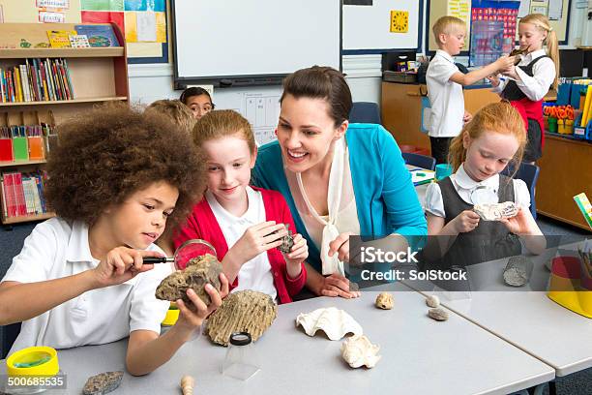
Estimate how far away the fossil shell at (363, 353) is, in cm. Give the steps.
Opposite edges: (341, 351), (379, 351)
Actual size ≈ 8.5 cm
Apparent size = 379 − 341 = 38 px
Focal length ≈ 570 px
Distance = focal length × actual size / apparent size = 570 × 8.5 / 38 = 127.5 cm
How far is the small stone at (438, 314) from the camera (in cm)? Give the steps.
Opposite edges: (427, 314), (448, 314)
Actual size ≈ 5.6 cm
Apparent size = 448 − 427 = 21 px
Distance = focal length × actual size / apparent size = 570 × 5.6 / 21 = 152.0 cm
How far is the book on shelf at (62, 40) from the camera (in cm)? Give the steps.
Opposite edges: (46, 34), (75, 33)
Actual size ≈ 23.2 cm
Apparent size = √((75 − 46)² + (34 − 33)²) = 29 px
Distance = focal length × actual size / apparent size = 570 × 23.2 / 29 = 456.0 cm
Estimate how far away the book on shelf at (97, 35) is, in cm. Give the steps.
Opposite edges: (74, 26), (120, 45)
Actual size ≈ 40.9 cm
Apparent size = √((120 − 74)² + (45 − 26)²) = 50 px
Distance = focal length × actual size / apparent size = 570 × 40.9 / 50 = 466.3 cm
